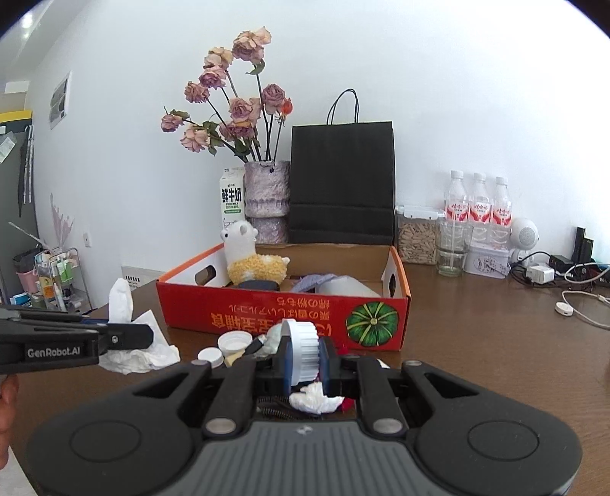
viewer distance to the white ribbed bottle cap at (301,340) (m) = 0.125
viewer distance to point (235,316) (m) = 0.339
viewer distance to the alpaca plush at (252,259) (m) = 0.488
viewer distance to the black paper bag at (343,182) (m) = 0.628
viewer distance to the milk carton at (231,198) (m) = 0.758
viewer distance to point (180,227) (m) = 0.990
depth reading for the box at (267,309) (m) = 0.325
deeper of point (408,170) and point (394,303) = point (408,170)
